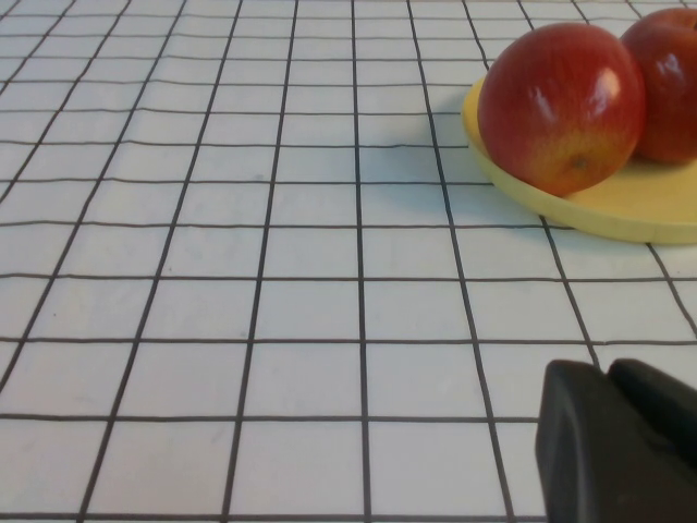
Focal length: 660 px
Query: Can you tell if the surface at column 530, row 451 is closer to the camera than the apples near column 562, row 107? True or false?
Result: true
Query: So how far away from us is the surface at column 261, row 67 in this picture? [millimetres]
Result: Looks like 479 millimetres.
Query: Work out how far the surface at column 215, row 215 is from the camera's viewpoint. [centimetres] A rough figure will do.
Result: 35 centimetres from the camera.
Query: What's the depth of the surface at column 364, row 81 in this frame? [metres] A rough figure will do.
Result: 0.46 metres, roughly.
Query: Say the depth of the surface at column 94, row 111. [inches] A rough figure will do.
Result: Looks like 17 inches.
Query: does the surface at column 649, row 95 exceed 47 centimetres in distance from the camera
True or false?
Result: false
